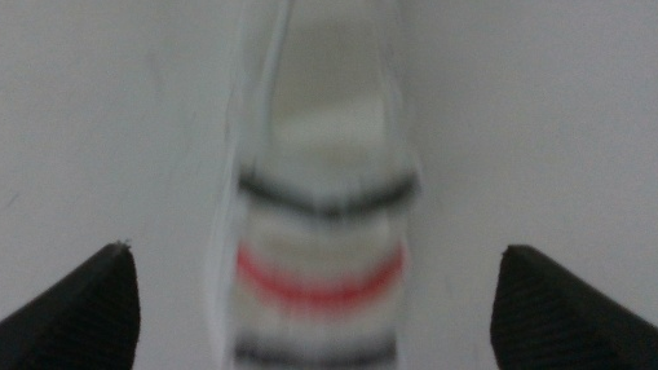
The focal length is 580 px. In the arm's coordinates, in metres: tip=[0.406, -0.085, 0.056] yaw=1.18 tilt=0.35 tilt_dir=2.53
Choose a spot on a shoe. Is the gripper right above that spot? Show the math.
Shoe: at (319, 202)
Going straight down, the gripper lands at: (293, 259)
Error right in the image ≈ 0.008 m
Error up in the image ≈ 0.015 m
Image right, in the arm's axes = (cos(yaw), sin(yaw)) = (cos(1.18), sin(1.18)) = (0.381, 0.925)
Image up, in the arm's axes = (-sin(yaw), cos(yaw)) = (-0.925, 0.381)
Move = error right × image right + error up × image up = 0.008 × (0.381, 0.925) + 0.015 × (-0.925, 0.381) = (-0.011, 0.013) m
New position = tip + move = (0.406, -0.085) + (-0.011, 0.013) = (0.395, -0.072) m
Distance to move = √((-0.011)² + 0.013²) = 0.017 m
Lined up (within 0.02 m)? 0.017 < 0.02, so yes
